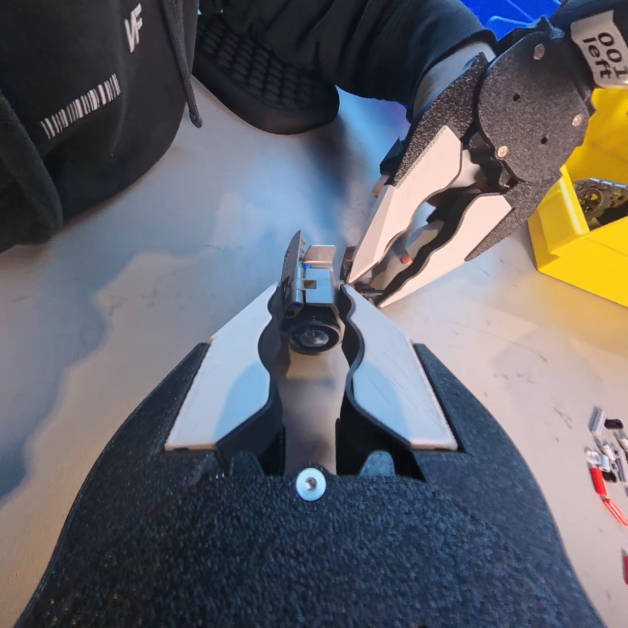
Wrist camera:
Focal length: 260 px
1. Identify whichever of the point at (592, 593) and the point at (577, 230) lies farther from the camera.
That would be the point at (577, 230).
2. Identify whichever of the point at (41, 511) and the point at (86, 175) lies farther from the camera.
That would be the point at (86, 175).
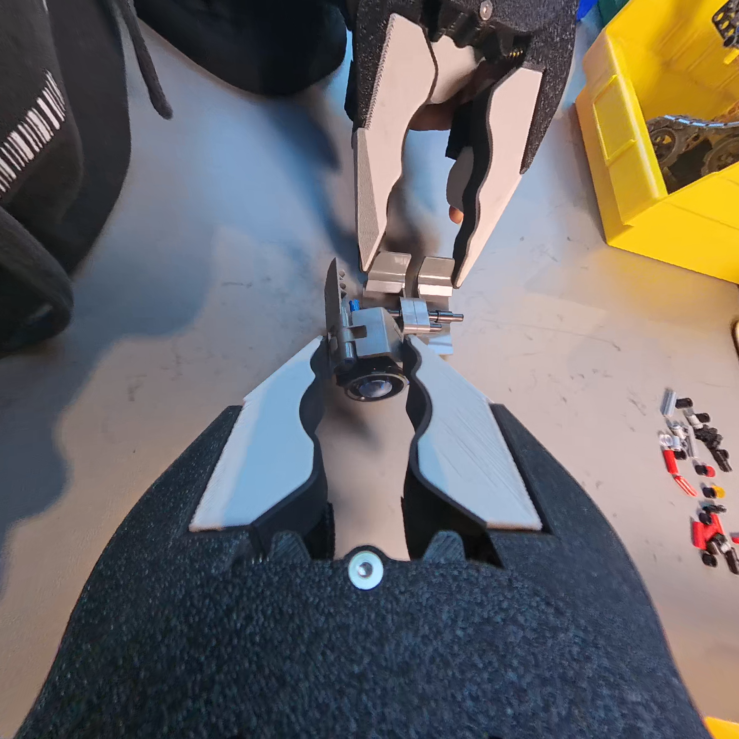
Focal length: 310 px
3. Identify whichever of the point at (481, 388) and the point at (475, 534) lies farther from the camera.
That would be the point at (481, 388).
4. Identify whichever of the point at (318, 608) and the point at (87, 46) lies farther from the camera.
That would be the point at (87, 46).
